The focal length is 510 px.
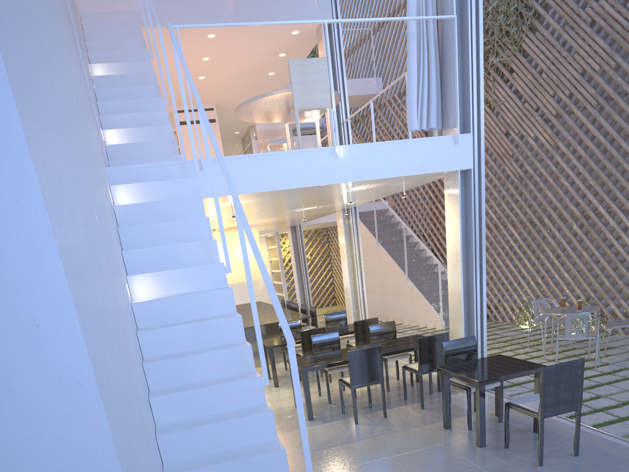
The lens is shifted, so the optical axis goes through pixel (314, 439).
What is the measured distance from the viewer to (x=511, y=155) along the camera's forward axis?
451 cm

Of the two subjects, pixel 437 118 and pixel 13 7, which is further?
pixel 437 118

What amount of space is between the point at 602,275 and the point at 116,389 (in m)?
4.25

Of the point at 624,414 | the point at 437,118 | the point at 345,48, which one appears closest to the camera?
the point at 624,414

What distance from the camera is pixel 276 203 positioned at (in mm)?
3089

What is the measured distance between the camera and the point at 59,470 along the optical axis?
725 millimetres

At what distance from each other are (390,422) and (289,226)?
4.13 meters

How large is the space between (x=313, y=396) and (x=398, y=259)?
122 inches

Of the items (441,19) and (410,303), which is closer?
(441,19)

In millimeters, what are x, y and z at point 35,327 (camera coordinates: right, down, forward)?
(-366, -146, 662)

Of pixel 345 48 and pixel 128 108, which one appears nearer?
pixel 128 108

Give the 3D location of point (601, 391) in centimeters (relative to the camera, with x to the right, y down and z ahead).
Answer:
(159, -26, 280)

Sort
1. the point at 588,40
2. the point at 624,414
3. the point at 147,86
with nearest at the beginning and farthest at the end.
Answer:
the point at 624,414
the point at 147,86
the point at 588,40

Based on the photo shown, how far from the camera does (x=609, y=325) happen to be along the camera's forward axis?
3437 mm

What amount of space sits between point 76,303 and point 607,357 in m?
3.57

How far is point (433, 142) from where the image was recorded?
102 inches

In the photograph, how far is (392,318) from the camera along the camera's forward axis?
236 inches

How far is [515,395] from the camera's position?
2.95 m

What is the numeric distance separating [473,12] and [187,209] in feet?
5.68

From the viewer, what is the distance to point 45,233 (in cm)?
63

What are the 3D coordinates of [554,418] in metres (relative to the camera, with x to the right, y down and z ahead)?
(1.20, -0.11, 2.52)

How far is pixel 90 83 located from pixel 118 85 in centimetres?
45

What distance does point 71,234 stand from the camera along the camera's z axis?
0.78 m
